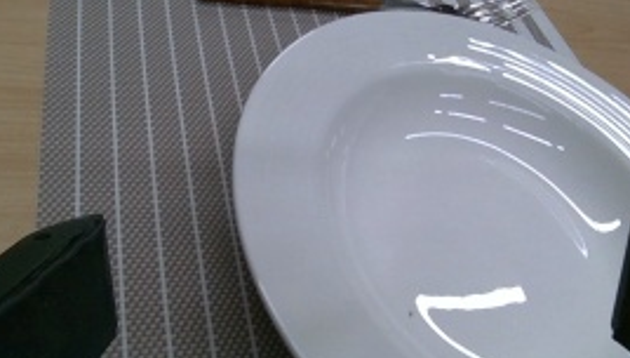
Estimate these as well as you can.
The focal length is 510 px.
(1) Quick one: depth of the round white ceramic plate located at x=478, y=229 (m)? Round it.
Solution: 0.21 meters or so.
(2) Give an estimate of the distance between the striped grey placemat located at x=161, y=156 and the round white ceramic plate located at x=478, y=229. Use m. Round it.
Solution: That's roughly 0.13 meters.
(3) Is it more than 0.068 meters from the camera to the spot at x=250, y=203? Return a boolean.
Solution: true
(4) dist the spot at x=494, y=133 to the spot at x=97, y=104 (m)? Round it.
Solution: approx 0.17 meters
(5) I want the depth gap: how far behind the spot at x=97, y=104 is the spot at x=494, y=133 (m)? Round it.
Solution: Something like 0.03 meters.
(6) How far does the camera sit from the striped grey placemat located at x=161, y=156 (m)? Round it.
Solution: Somewhere near 0.19 meters.
(7) Give me the direct distance from the spot at x=358, y=163 to the spot at x=215, y=116. Use m. Round it.
Solution: It comes to 0.06 meters.
(8) How much distance separates the camera from the spot at x=459, y=307 (m)? Round it.
Solution: It's 0.18 meters away.
